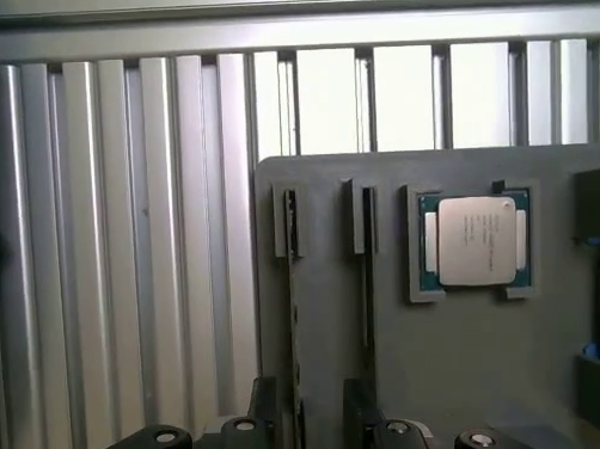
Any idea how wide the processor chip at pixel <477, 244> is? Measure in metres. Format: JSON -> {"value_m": 0.038}
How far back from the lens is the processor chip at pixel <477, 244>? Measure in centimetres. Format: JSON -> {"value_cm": 22.4}
